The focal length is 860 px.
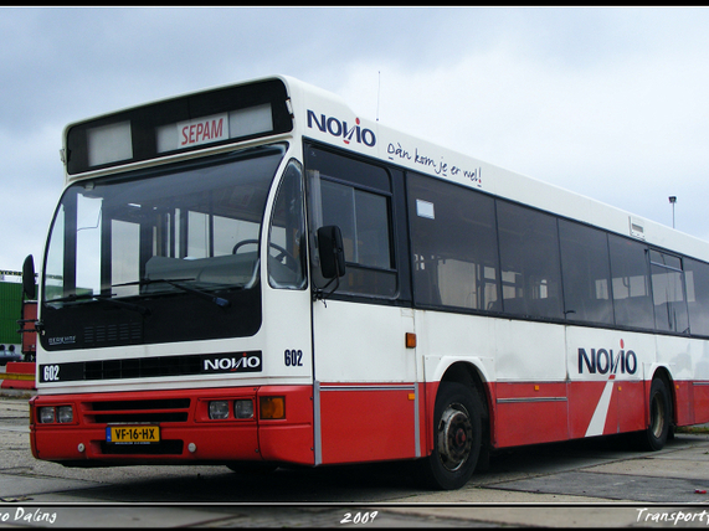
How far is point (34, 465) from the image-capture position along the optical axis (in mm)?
9539

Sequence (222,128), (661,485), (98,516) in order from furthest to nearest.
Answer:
(661,485), (222,128), (98,516)

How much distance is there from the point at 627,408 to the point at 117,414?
7.19 m

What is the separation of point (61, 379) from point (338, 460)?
2439mm

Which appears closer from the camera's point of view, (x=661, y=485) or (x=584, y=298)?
(x=661, y=485)

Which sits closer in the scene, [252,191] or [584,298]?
[252,191]

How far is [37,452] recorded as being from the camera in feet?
23.3

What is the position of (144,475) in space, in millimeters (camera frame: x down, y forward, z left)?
(2189, 8936, 2183)

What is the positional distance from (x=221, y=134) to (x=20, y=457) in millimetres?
5702

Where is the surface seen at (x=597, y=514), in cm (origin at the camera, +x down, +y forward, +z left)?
(179, 615, -175)

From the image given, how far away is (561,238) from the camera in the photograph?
33.9 feet

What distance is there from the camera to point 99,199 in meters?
7.34

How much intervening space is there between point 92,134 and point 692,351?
32.8ft

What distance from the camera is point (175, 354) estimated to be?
21.2 feet

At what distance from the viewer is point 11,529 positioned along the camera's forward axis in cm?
542

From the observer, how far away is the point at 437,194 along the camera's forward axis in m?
8.28

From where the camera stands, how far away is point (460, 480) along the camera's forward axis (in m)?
7.90

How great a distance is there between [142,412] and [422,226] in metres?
3.03

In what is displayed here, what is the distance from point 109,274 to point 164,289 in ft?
2.34

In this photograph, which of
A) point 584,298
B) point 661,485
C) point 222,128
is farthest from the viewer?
point 584,298

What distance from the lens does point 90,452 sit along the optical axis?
6795 mm

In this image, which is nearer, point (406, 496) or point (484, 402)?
point (406, 496)

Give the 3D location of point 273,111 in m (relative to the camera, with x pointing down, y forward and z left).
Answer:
(-1.20, 6.69, 0.63)
